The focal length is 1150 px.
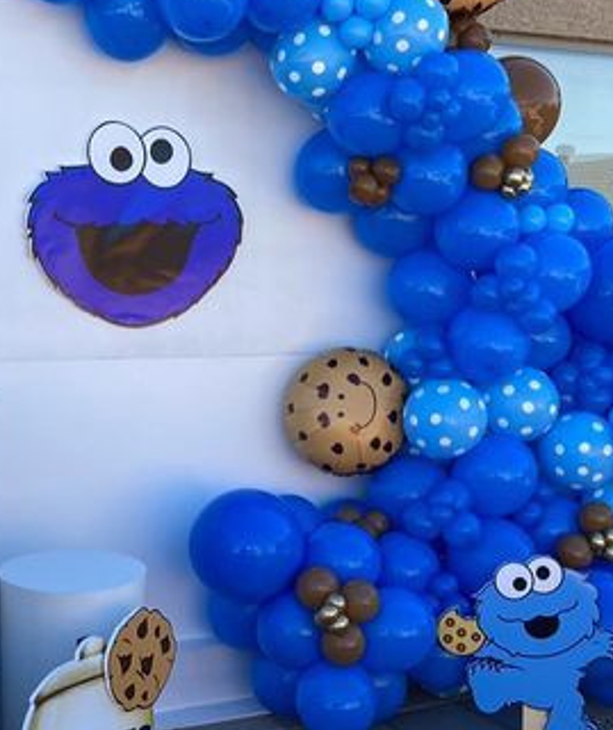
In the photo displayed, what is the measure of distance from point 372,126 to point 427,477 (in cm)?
121

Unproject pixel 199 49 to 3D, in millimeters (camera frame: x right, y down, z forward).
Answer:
(-367, -1071, 3910)

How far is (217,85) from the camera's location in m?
4.02

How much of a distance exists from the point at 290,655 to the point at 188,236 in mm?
1463

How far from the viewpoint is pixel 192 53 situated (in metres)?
3.96

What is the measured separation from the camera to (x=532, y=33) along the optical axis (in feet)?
20.2

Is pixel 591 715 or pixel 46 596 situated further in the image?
pixel 591 715

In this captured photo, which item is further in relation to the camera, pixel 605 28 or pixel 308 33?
pixel 605 28

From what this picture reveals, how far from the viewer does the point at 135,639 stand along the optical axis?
306cm

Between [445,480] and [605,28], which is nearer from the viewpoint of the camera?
[445,480]

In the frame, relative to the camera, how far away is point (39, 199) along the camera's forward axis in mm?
3723

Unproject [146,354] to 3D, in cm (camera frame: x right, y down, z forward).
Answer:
(-56, -4, 396)

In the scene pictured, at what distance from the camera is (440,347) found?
162 inches

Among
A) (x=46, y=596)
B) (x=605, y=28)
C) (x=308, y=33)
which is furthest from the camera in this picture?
(x=605, y=28)

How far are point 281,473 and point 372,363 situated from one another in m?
0.52

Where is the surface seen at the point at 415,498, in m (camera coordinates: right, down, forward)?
(0.37, 0.46, 4.00)

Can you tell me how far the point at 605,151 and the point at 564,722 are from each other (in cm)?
374

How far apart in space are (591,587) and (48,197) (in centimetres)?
220

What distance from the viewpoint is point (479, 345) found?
395cm

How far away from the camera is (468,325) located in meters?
4.01

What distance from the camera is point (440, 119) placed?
3775mm

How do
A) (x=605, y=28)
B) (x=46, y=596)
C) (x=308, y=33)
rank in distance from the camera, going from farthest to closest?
(x=605, y=28)
(x=308, y=33)
(x=46, y=596)

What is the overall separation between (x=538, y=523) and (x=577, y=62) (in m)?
3.28
